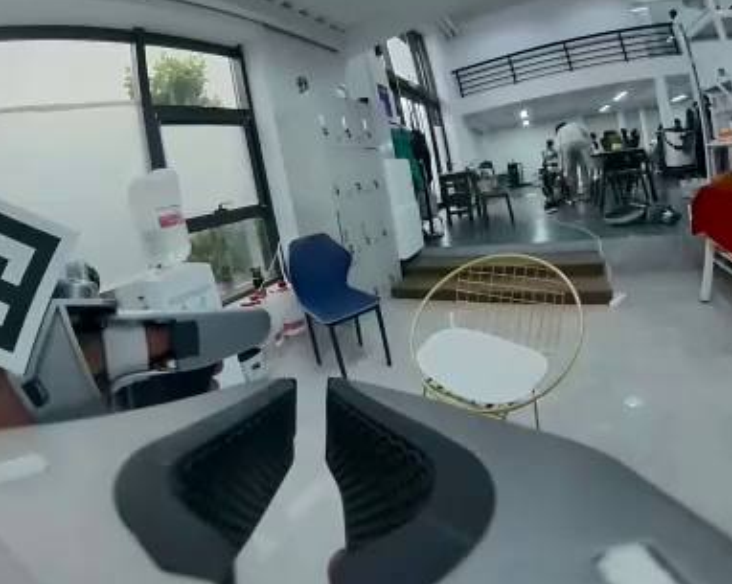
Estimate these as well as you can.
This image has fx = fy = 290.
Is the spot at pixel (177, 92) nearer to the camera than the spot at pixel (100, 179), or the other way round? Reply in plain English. Should be the spot at pixel (100, 179).
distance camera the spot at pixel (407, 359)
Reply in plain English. Somewhere near 5.9 ft.
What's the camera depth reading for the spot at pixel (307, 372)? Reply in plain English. Approximately 5.9 ft.
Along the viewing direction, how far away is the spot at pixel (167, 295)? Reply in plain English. Depth: 3.8 ft.
